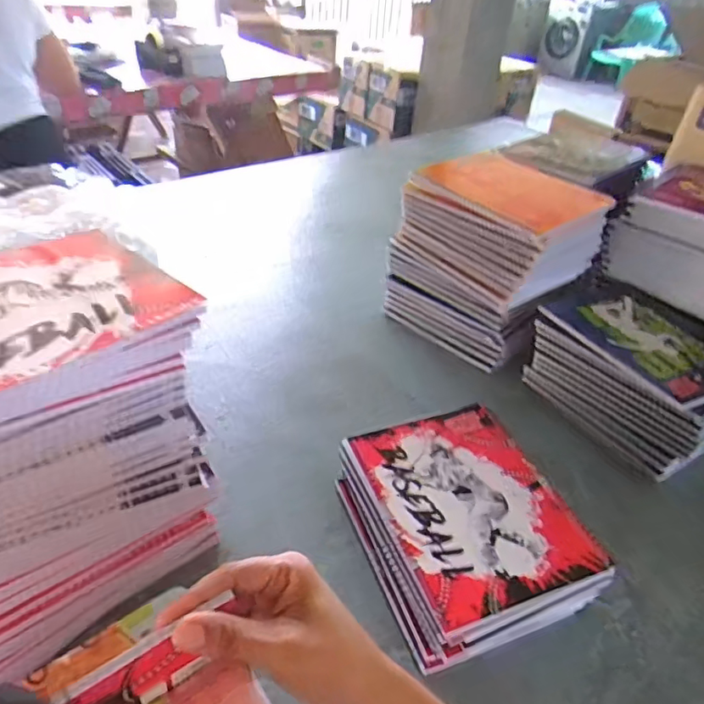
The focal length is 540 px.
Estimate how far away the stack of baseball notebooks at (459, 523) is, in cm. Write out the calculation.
Opposite edges: (411, 421), (511, 642)
True size ≈ 21.5 cm
Apparent size = sqrt((511 - 411)^2 + (642 - 421)^2) = 243 px
Distance from the camera = focal length * true size / apparent size = 540 * 21.5 / 243 = 47.8 cm
